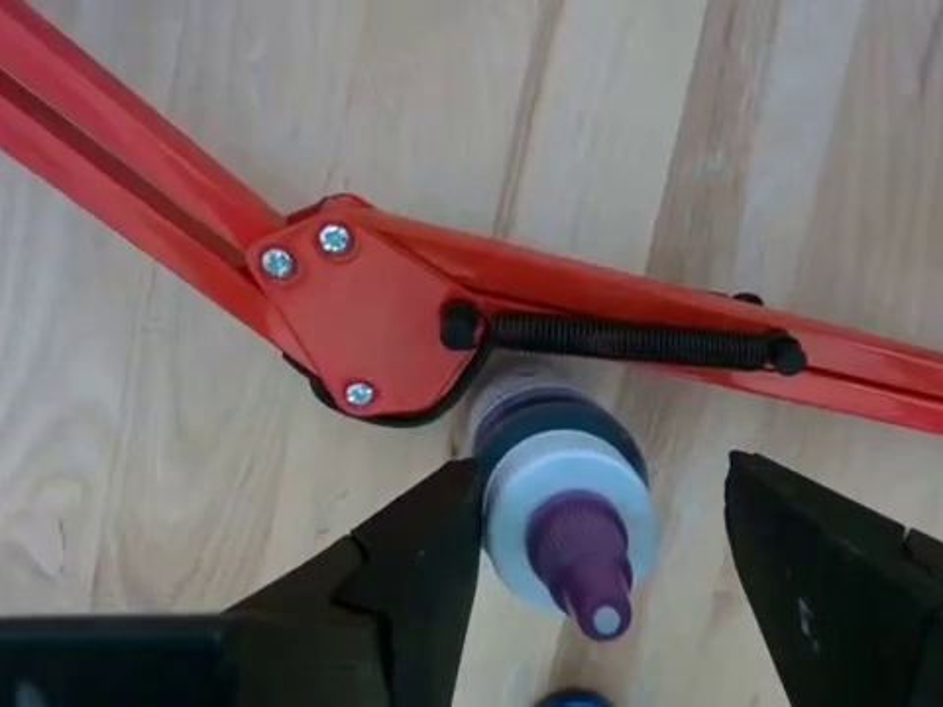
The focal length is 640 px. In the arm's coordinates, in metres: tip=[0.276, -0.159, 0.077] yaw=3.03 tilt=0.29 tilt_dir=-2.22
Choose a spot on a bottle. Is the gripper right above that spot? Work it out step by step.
Bottle: pixel (566, 501)
Where the gripper would land: (598, 471)
Error right in the picture ≈ -0.007 m
Error up in the picture ≈ -0.003 m
Picture right, in the arm's axes = (cos(yaw), sin(yaw)) = (cos(3.03), sin(3.03)) = (-0.994, 0.111)
Picture up, in the arm's axes = (-sin(yaw), cos(yaw)) = (-0.111, -0.994)
Move = error right × picture right + error up × picture up = -0.007 × (-0.994, 0.111) + (-0.003) × (-0.111, -0.994) = (0.007, 0.002) m
Target = tip + move = (0.276, -0.159) + (0.007, 0.002) = (0.283, -0.157) m
Length of the move = √(0.007² + 0.002²) = 0.007 m
Lined up (within 0.02 m)? 0.007 < 0.02, so yes
